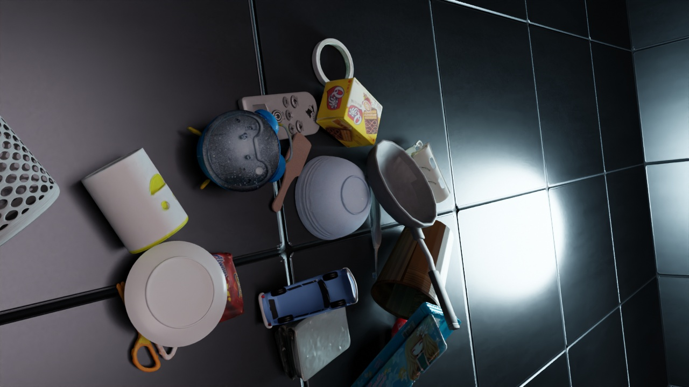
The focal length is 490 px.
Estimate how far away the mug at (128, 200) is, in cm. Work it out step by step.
Opposite edges: (110, 163), (163, 242)
Real size across the line of sight ≈ 11.7 cm
Size in the image = √((163 − 110)² + (242 − 163)²) = 95 px
Distance from the camera = focal length × real size / size in the image = 490 × 11.7 / 95 = 60.3 cm
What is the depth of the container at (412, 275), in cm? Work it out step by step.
Opposite edges: (444, 223), (393, 315)
Real size across the line of sight ≈ 20.2 cm
Size in the image = √((444 − 393)² + (315 − 223)²) = 105 px
Distance from the camera = focal length × real size / size in the image = 490 × 20.2 / 105 = 94.3 cm
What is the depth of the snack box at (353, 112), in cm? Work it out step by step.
Opposite edges: (349, 78), (349, 147)
Real size across the line of sight ≈ 12.3 cm
Size in the image = 147 − 78 = 69 px
Distance from the camera = focal length × real size / size in the image = 490 × 12.3 / 69 = 87.3 cm
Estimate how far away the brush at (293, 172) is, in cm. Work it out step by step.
Opposite edges: (303, 135), (278, 211)
Real size across the line of sight ≈ 13.2 cm
Size in the image = √((303 − 278)² + (211 − 135)²) = 80 px
Distance from the camera = focal length × real size / size in the image = 490 × 13.2 / 80 = 80.8 cm
